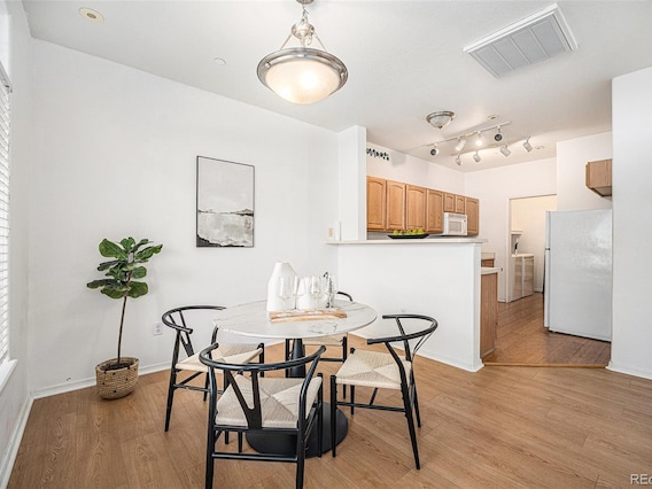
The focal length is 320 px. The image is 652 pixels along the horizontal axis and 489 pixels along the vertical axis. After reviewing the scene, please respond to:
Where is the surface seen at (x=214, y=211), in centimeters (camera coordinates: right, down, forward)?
(-111, -33, 325)

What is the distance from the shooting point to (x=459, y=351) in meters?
2.94

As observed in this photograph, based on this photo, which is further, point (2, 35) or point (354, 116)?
point (354, 116)

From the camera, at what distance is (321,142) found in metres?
4.22

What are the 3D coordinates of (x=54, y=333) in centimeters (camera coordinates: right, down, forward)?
(-204, 67, 250)

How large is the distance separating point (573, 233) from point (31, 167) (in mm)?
5441

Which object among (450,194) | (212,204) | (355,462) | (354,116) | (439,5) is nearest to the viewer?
(355,462)

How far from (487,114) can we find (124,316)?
13.9 ft

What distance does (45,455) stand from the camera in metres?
1.79

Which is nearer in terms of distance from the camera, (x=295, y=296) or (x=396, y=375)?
(x=396, y=375)

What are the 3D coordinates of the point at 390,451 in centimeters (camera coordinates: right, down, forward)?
(36, 115, 177)

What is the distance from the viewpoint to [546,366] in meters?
2.90

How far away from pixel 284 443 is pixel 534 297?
6.61 metres

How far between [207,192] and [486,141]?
3958 millimetres

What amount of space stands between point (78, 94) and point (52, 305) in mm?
1651

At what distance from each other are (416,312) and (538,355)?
4.30ft

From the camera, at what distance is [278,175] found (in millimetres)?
3750

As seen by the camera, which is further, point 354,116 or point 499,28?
point 354,116

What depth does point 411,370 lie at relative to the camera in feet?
6.06

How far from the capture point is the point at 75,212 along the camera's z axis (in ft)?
8.48

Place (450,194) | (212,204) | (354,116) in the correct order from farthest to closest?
1. (450,194)
2. (354,116)
3. (212,204)

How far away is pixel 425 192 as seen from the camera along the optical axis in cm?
528

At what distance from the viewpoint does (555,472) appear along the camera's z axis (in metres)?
1.57
